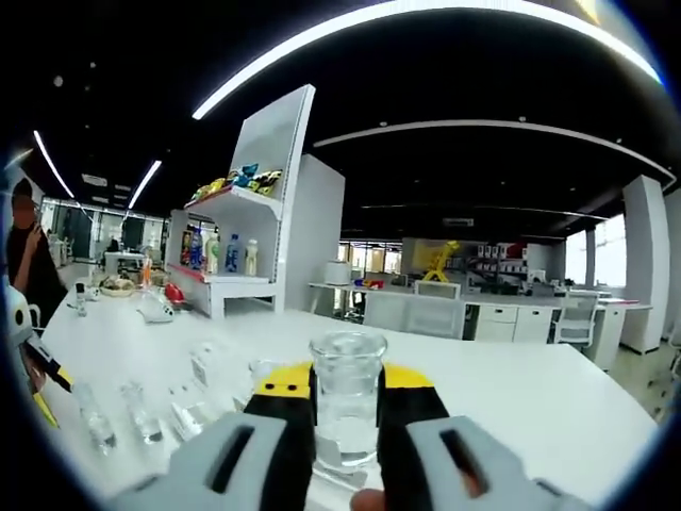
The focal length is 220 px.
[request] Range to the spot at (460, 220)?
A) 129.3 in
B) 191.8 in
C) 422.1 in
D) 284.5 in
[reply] B
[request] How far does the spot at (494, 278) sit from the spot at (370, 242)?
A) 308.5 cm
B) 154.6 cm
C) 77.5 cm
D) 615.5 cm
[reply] A
